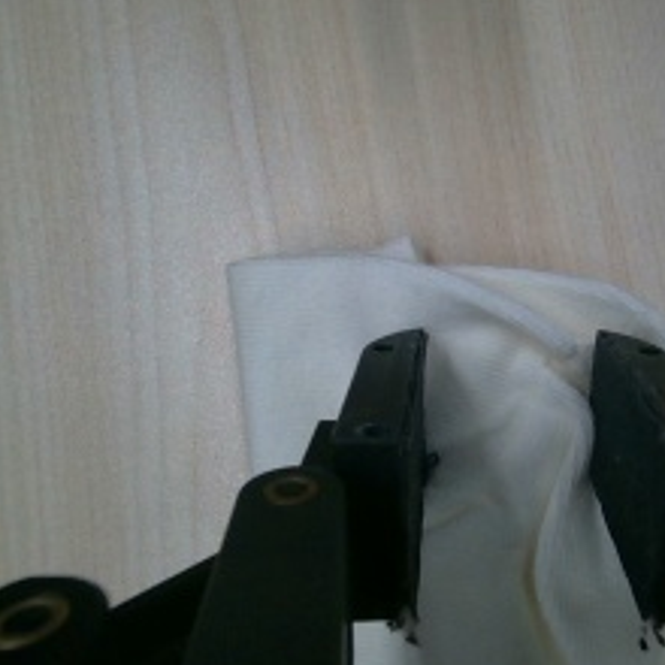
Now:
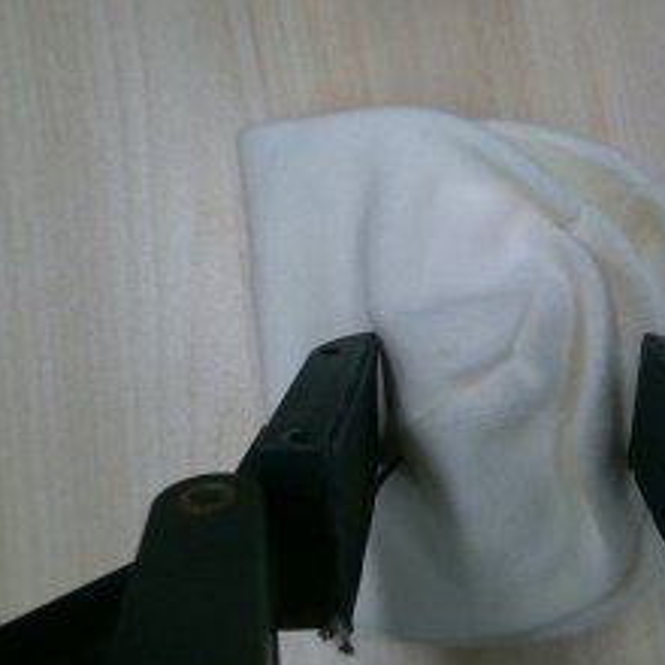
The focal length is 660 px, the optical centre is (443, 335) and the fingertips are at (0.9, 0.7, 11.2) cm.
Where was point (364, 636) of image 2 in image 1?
out of view
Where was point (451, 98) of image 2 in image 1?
[461, 203]
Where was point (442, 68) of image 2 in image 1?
[451, 171]
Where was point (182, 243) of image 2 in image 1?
[185, 353]
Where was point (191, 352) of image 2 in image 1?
[193, 467]
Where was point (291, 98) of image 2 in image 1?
[296, 202]
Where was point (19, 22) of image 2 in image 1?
[24, 124]
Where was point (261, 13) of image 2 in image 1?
[266, 114]
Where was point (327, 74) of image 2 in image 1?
[334, 177]
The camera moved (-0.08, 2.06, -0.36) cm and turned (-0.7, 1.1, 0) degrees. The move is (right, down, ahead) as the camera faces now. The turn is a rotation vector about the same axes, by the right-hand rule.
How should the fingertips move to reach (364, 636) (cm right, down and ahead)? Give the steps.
In image 1: out of view, so can't triangulate
Depth by eye: about 10.3 cm
Right of the camera = (x - centre x) * depth / focal length = (364 - 443) * 10.3 / 660 = -1.2 cm
Down from the camera = (y - centre y) * depth / focal length = (636 - 335) * 10.3 / 660 = 4.7 cm
From the fingertips = (right, down, depth) - fingertips = (-1.2, 4.7, 10.3) - (0.9, 0.7, 11.2) = (-2.1, 4.0, -0.9) cm
Would the fingertips close on that exact spot? no
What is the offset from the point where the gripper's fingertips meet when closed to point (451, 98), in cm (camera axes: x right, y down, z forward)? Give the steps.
In image 1: (461, 203)
Lens distortion: small
With the camera's turn undone = (461, 203) rotated by (0.7, -1.1, 0) degrees = (448, 195)
Shift in y = 195 - 98 = 97 px
Pixels from centre = 195 - 335 = -140 px
Depth = (focal length * move down - pixels from centre * move ahead) / shift = (660 * 2.06 - (-140) * (-0.36)) / 97 = (1359.6 - 50.4) / 97 = 1309.2 / 97 = 13.5 cm
Right of the camera = (x - centre x) * depth / focal length = (451 - 443) * 13.5 / 660 = 0.2 cm
Down from the camera = (y - centre y) * depth / focal length = (98 - 335) * 13.5 / 660 = -4.8 cm
From the fingertips = (right, down, depth) - fingertips = (0.2, -4.8, 13.5) - (0.9, 0.7, 11.2) = (-0.7, -5.5, 2.3) cm
Would the fingertips close on that exact spot? no
